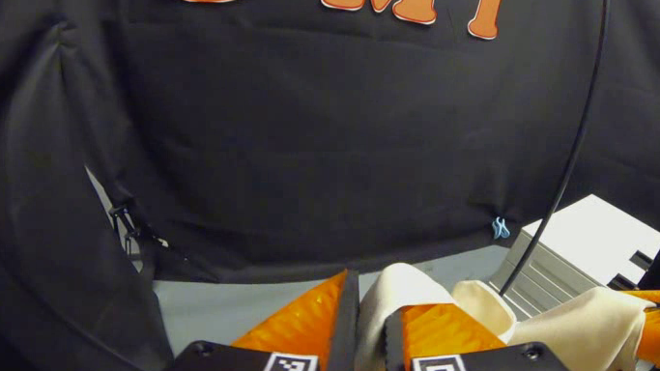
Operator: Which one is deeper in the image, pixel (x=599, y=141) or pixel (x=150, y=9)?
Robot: pixel (x=599, y=141)
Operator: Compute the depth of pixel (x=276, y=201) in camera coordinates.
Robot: 885 millimeters
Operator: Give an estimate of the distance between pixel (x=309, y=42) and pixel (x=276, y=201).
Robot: 497 millimeters
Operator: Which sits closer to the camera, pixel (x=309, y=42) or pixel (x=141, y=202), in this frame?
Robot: pixel (x=309, y=42)
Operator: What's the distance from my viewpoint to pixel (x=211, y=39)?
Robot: 604 millimeters
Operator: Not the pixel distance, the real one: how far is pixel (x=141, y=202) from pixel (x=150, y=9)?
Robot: 599 millimeters
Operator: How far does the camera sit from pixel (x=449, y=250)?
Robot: 1180 millimeters
